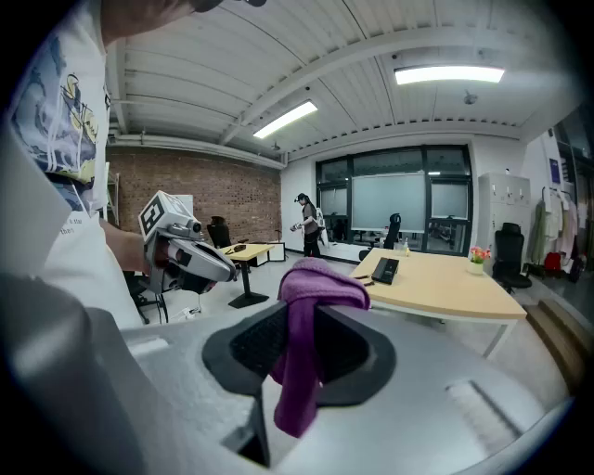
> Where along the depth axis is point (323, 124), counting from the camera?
2.164 meters.
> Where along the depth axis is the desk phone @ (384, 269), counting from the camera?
0.709 meters.
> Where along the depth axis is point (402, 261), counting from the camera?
0.955 meters.
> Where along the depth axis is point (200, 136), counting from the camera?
2.107 meters.
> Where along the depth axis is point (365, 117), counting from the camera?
1.835 meters.
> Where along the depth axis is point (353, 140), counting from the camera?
2.405 meters.
